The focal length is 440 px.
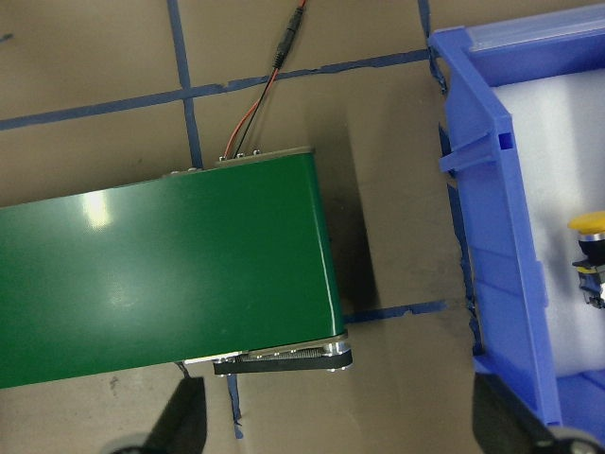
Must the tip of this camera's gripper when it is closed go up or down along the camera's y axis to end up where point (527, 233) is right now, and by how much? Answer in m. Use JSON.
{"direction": "up", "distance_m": 0.054}

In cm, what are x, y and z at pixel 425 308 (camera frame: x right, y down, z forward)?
(11.7, 7.9, 42.3)

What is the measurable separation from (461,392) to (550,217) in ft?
0.603

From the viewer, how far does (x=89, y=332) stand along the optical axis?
36.3 centimetres

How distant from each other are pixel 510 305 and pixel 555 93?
19.8 cm

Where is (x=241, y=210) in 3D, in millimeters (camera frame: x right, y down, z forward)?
(-51, -14, 358)

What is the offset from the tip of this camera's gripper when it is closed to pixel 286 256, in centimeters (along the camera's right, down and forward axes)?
(-2.6, -3.4, 19.6)

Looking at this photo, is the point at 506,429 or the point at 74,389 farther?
the point at 74,389

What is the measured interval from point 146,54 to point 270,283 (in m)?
0.258

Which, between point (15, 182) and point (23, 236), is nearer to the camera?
point (23, 236)

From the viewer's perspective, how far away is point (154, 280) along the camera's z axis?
0.361 metres

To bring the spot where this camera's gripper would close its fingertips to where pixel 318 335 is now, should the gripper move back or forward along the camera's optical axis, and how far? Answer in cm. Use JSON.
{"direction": "forward", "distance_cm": 19.4}

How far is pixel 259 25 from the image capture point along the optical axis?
422mm

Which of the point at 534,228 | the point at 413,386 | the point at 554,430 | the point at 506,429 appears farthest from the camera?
the point at 413,386

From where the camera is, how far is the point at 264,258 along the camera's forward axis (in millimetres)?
357

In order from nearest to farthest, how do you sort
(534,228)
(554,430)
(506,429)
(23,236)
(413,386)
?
(506,429) < (554,430) < (23,236) < (534,228) < (413,386)

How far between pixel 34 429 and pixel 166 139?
1.056ft

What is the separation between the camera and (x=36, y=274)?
0.365 m

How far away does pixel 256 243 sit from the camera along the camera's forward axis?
1.173 ft

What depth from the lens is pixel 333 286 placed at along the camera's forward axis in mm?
356

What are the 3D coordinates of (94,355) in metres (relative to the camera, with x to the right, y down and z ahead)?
(-0.174, 0.106, 0.363)

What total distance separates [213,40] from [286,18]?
7.4 cm

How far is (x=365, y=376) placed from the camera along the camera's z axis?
1.401 feet

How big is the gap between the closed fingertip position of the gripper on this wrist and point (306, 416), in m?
0.299

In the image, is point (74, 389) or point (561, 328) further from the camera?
point (74, 389)

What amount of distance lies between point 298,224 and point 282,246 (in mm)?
22

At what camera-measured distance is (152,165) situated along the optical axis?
0.430m
